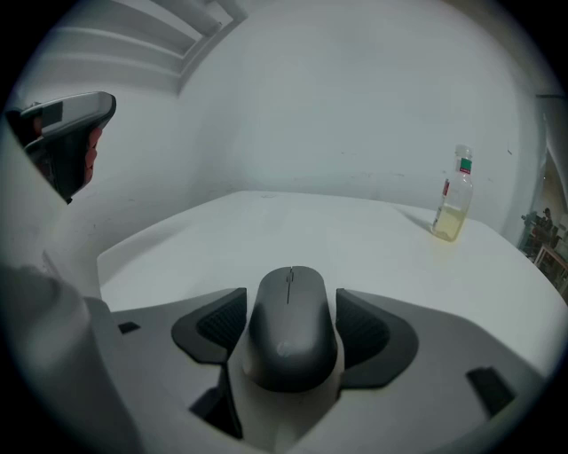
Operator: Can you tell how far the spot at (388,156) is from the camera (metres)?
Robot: 0.460 m
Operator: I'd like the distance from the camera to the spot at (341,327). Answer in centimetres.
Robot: 7.1 cm
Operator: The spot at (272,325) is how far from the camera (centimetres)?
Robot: 6.4 cm
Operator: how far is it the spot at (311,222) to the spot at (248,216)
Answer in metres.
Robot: 0.155 m
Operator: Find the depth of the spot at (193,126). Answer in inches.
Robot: 24.1 in
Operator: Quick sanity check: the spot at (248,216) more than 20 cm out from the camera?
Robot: yes
